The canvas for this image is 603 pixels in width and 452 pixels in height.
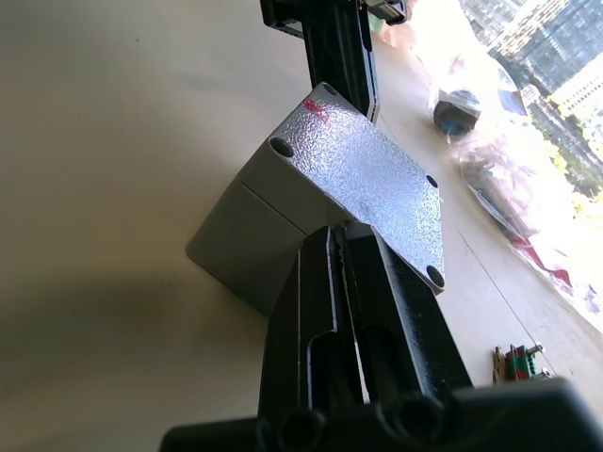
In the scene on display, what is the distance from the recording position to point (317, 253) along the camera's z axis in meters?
0.092

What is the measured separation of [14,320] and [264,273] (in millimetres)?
66

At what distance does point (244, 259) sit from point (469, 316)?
0.167 meters

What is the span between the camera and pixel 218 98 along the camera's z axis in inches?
7.73

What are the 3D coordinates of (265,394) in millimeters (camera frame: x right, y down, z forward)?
(-6, 29, 63)

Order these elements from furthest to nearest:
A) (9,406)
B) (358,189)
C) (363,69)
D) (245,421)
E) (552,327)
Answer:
(552,327) > (363,69) > (358,189) > (9,406) > (245,421)

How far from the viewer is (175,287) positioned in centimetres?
12.0

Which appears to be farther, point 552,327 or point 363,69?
point 552,327

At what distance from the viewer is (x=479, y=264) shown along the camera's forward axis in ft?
0.924

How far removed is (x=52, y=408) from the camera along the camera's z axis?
8.8 cm

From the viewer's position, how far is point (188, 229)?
13.6 cm

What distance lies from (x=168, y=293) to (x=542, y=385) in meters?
0.102

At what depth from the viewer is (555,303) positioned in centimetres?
32.9

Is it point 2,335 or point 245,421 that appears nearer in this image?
point 245,421

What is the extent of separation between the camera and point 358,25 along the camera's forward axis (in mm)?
152

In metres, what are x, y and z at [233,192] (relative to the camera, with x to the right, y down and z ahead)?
(-0.020, -0.009, 0.106)

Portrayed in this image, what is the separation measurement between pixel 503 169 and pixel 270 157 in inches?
12.41
